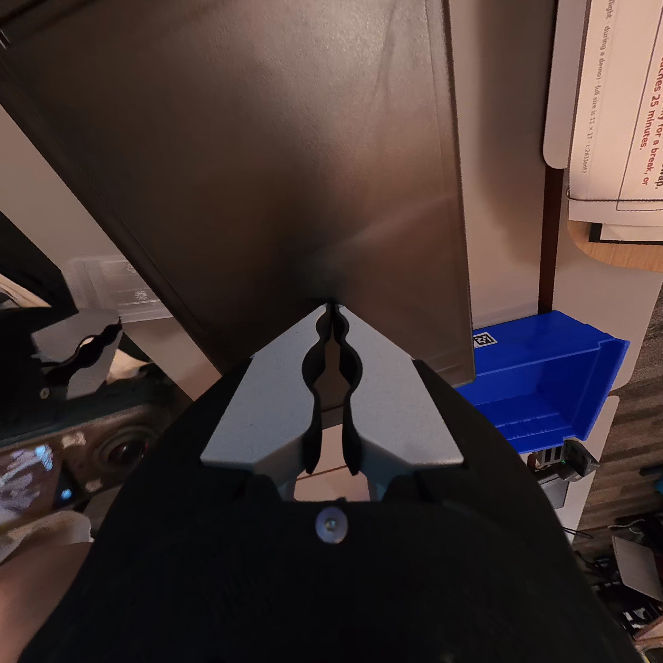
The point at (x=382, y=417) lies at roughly 0.07 m from the camera.
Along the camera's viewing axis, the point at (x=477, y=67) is 0.26 m out.
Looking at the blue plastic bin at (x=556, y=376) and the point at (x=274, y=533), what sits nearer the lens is the point at (x=274, y=533).
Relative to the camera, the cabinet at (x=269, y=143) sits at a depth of 0.11 m.
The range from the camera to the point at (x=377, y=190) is 0.12 m.
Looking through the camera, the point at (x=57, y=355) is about 0.17 m away.
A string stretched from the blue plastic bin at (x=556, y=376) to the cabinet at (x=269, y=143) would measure 0.56 m.
